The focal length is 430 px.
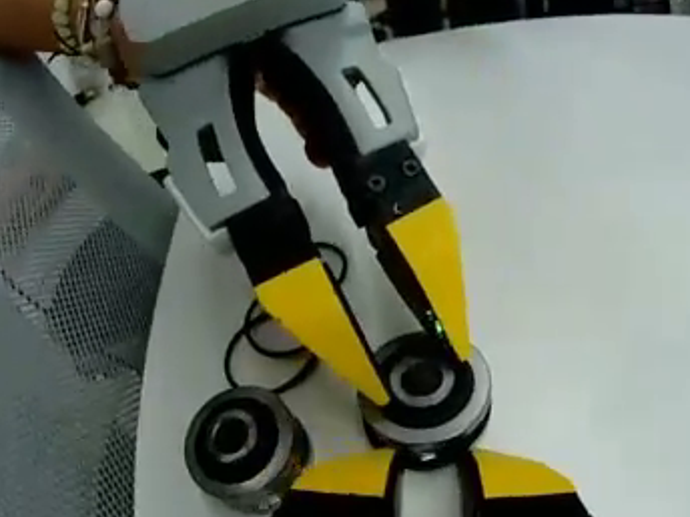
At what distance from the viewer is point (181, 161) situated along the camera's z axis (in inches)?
4.89

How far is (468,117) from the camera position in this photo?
289 mm

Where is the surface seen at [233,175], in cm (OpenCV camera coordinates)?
(-3.4, -2.4, 12.4)

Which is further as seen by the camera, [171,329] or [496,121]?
[496,121]

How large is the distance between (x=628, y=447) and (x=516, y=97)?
282 mm

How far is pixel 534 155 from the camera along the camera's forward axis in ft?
0.768

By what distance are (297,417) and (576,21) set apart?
62.6 cm

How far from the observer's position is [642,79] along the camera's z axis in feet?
0.965

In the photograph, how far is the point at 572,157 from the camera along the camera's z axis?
0.732 feet

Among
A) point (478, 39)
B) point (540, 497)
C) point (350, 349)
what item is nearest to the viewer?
point (540, 497)

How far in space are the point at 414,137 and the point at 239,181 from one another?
5.6 cm

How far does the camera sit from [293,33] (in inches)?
5.22

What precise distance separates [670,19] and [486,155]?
0.601m

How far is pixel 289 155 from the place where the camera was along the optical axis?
1.006 feet

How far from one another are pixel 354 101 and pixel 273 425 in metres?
0.106

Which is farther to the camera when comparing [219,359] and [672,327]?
[219,359]

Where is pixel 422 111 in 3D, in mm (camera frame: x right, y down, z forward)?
(58, -115, 314)

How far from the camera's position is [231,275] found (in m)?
0.219

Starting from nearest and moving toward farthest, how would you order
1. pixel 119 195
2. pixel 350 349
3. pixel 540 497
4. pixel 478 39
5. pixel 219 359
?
1. pixel 540 497
2. pixel 350 349
3. pixel 219 359
4. pixel 119 195
5. pixel 478 39

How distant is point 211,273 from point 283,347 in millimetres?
75

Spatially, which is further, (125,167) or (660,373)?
(125,167)

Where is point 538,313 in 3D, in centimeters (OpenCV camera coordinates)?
(7.5, 2.2, 15.2)

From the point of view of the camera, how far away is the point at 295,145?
318mm
